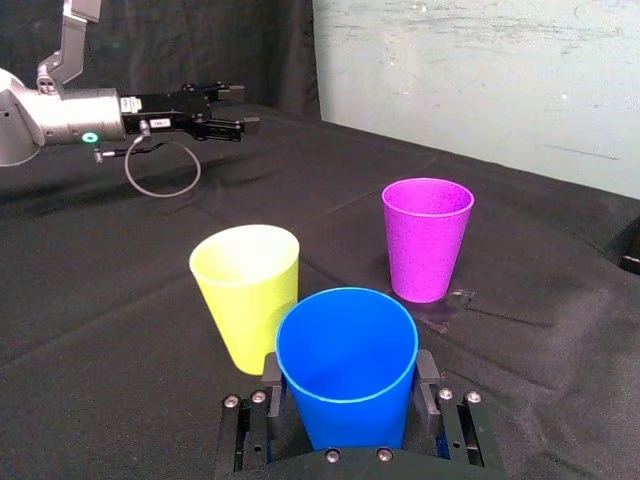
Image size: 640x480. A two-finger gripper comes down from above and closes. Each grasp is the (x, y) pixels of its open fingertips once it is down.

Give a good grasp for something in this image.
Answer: [[367, 226], [483, 235]]

